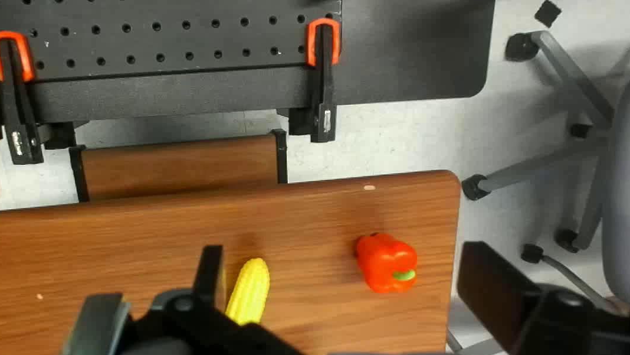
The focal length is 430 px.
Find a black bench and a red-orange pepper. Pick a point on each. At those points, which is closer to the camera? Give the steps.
Black bench: at (413, 46), depth: about 43.8 cm
Red-orange pepper: at (387, 262), depth: about 38.2 cm
Comparison: 38.2 < 43.8
Closer: red-orange pepper
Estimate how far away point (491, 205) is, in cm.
134.6
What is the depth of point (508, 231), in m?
1.383
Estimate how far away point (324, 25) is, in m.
0.383
